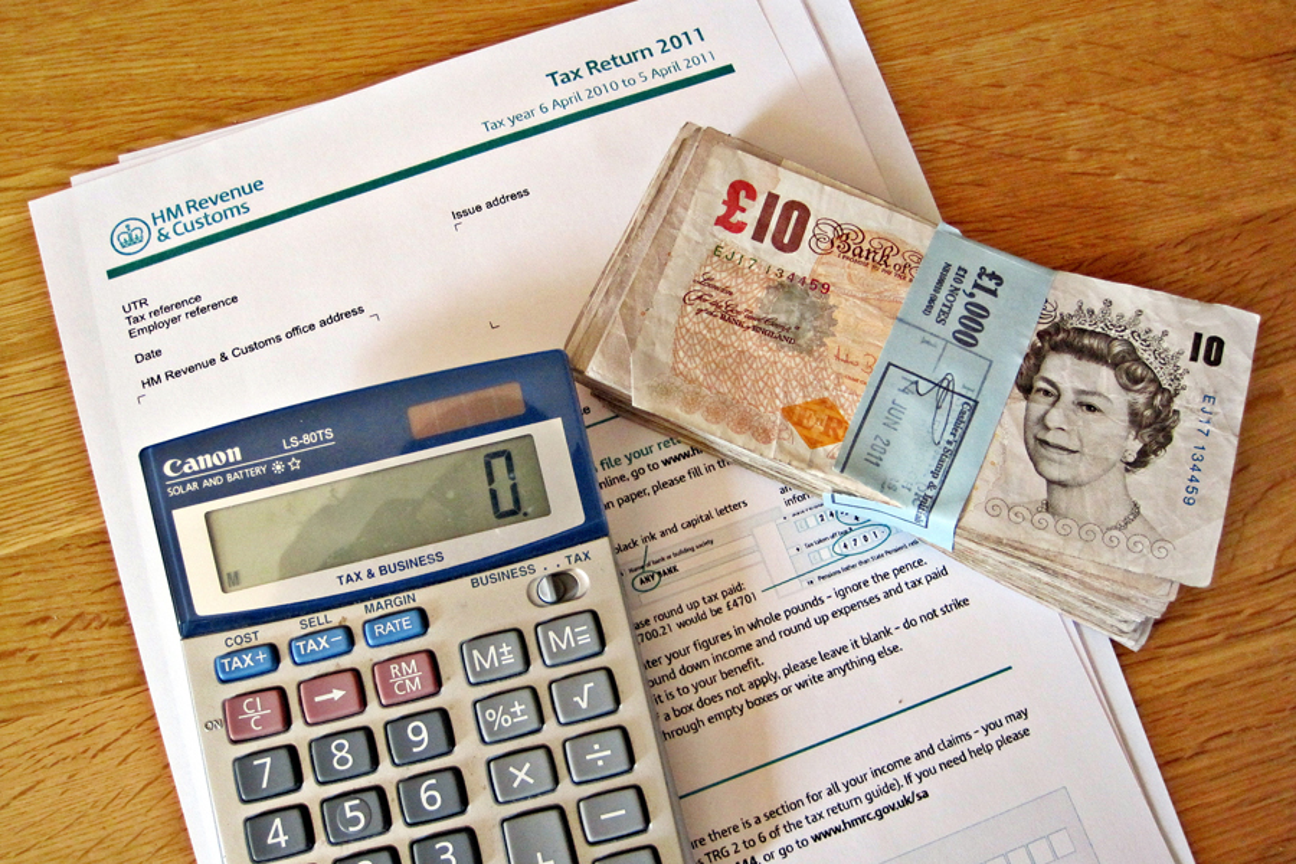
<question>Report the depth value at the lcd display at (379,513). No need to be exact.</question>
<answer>25 centimeters.</answer>
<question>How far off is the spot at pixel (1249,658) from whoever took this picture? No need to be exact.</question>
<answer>26 centimeters.</answer>
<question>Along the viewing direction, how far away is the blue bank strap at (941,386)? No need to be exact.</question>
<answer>26 centimeters.</answer>
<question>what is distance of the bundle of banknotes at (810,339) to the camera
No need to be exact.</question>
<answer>26 centimeters.</answer>
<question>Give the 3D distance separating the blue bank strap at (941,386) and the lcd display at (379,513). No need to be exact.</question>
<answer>13 centimeters.</answer>
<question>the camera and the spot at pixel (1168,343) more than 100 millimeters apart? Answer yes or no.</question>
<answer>Yes.</answer>
